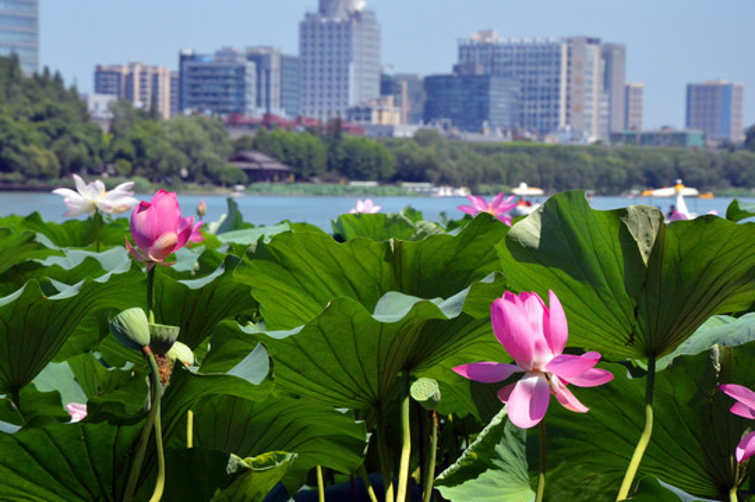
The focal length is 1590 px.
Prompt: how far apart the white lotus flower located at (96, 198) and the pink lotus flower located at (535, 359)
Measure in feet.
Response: 8.0 ft.

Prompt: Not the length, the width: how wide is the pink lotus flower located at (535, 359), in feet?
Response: 0.6 ft.

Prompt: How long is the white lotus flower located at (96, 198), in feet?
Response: 0.7 ft.

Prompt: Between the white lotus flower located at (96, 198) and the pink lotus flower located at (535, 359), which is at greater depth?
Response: The white lotus flower.

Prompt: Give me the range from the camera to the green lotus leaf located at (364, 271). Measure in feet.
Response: 8.4 ft.

